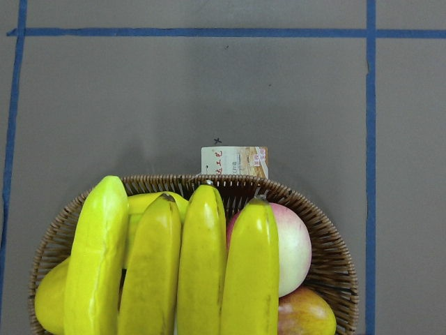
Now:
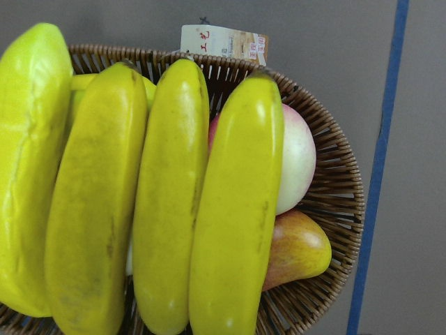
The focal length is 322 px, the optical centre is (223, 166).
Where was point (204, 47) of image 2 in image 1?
[219, 162]
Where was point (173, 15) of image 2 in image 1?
[194, 140]
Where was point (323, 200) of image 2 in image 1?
[325, 276]
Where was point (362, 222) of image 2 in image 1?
[358, 293]
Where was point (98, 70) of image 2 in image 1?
[143, 192]
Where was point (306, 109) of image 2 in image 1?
[300, 207]
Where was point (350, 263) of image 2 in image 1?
[353, 330]
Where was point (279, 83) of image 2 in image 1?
[277, 189]
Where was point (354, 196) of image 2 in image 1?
[348, 272]
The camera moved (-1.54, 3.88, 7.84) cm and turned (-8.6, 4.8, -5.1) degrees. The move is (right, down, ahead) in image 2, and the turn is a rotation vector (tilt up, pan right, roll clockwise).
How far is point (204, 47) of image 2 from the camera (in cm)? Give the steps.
Same point in image 1: (219, 162)
Lens distortion: small
Corrected for the turn = (219, 162) rotated by (8.6, -4.8, 5.1) degrees = (194, 112)
Disparity in y = 112 - 47 = 65 px
Pixels from centre = 112 - 166 = -54 px
Depth = (focal length * move down - pixels from centre * move ahead) / disparity = (322 * 3.88 - (-54) * 7.84) / 65 = (1249.36 - (-423.36)) / 65 = 1672.72 / 65 = 25.7 cm
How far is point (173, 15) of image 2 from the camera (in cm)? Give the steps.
Same point in image 1: (194, 140)
Lens distortion: small
Corrected for the turn = (194, 140) rotated by (8.6, -4.8, 5.1) degrees = (170, 86)
Disparity in y = 86 - 15 = 71 px
Pixels from centre = 86 - 166 = -80 px
Depth = (focal length * move down - pixels from centre * move ahead) / disparity = (322 * 3.88 - (-80) * 7.84) / 71 = (1249.36 - (-627.2)) / 71 = 1876.56 / 71 = 26.4 cm
